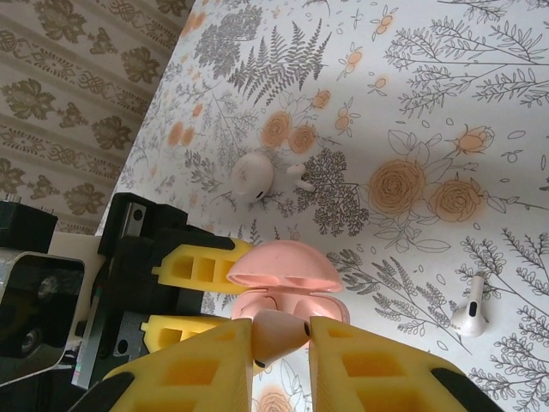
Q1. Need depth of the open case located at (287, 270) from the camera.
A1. roughly 12.4 cm

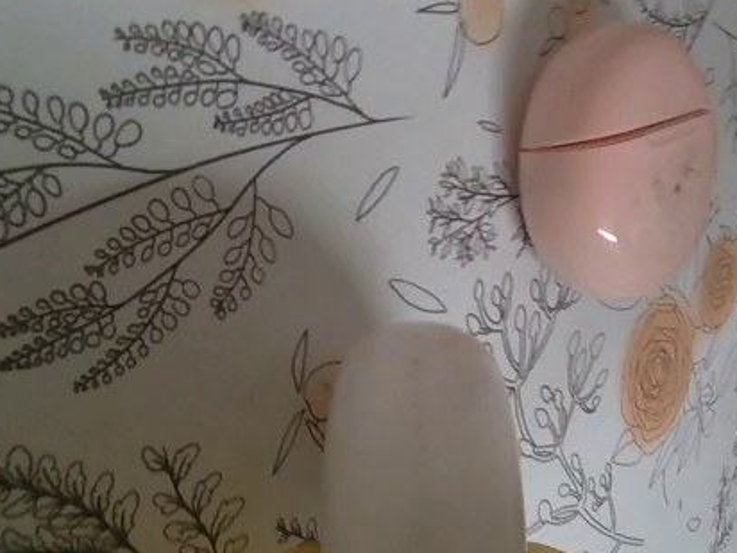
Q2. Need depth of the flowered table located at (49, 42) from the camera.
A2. roughly 7.4 cm

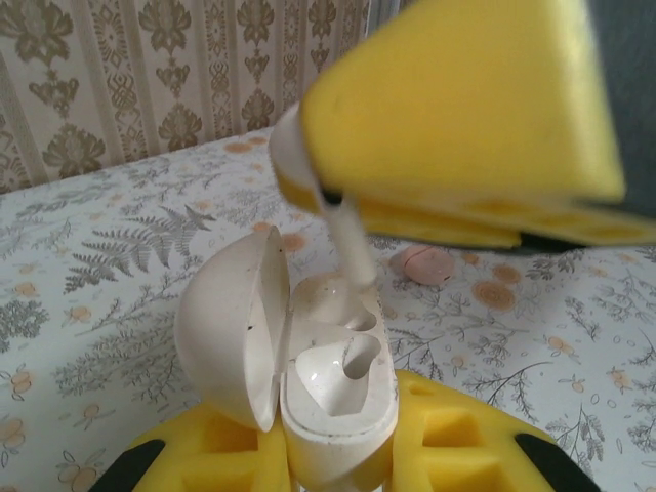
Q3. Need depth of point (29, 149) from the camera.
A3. roughly 44.1 cm

